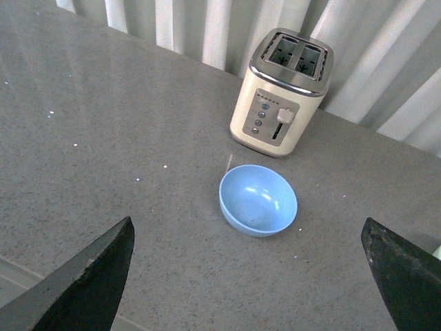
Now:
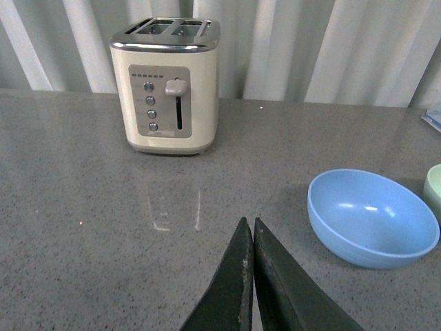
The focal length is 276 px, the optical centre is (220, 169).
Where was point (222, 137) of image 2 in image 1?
[298, 147]
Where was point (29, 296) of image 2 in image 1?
[163, 225]
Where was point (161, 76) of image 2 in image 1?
[277, 103]
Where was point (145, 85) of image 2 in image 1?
[263, 104]
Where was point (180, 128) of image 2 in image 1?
[273, 138]
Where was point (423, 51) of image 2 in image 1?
out of view
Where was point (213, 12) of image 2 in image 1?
[332, 36]
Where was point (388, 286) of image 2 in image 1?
[373, 303]
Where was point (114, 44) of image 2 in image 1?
[251, 67]
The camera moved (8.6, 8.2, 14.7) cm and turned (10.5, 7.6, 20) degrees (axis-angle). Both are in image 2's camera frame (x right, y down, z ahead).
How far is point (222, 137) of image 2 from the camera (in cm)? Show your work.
In image 1: (298, 147)
Lens distortion: small
Corrected for the turn = (298, 147) rotated by (-10.5, -7.6, -20) degrees = (257, 178)
Disparity in y = 178 − 137 = 41 px
Pixels from centre = 178 − 169 = 9 px
Depth = (focal length × move down − pixels from centre × move ahead) ÷ disparity = (276 × 8.2 − 9 × 14.7) ÷ 41 = (2263.2 − 132.3) ÷ 41 = 2130.9 ÷ 41 = 52.0 cm
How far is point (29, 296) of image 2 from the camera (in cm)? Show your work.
In image 1: (163, 225)
Lens distortion: small
Corrected for the turn = (163, 225) rotated by (-10.5, -7.6, -20) degrees = (154, 307)
Disparity in x = 154 − 29 = 125 px
Pixels from centre = 154 − 220 = -66 px
Depth = (focal length × move right − pixels from centre × move ahead) ÷ disparity = (276 × 8.6 − (-66) × 14.7) ÷ 125 = (2373.6 − (-970.2)) ÷ 125 = 3343.8 ÷ 125 = 26.8 cm
